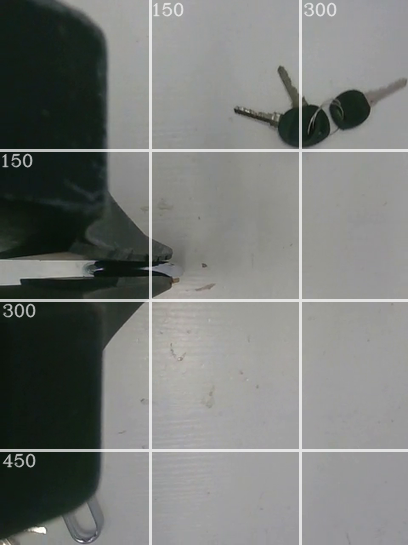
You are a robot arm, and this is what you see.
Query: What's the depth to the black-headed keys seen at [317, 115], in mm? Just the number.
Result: 235
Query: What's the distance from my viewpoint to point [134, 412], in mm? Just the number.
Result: 250
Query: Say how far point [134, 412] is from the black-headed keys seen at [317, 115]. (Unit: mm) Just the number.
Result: 257
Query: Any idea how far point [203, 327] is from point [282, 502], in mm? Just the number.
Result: 153
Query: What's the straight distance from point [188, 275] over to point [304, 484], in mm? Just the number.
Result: 188
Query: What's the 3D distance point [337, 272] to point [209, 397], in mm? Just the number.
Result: 136
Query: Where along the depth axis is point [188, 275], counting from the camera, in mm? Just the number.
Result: 247
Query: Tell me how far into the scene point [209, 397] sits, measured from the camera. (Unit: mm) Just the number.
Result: 252
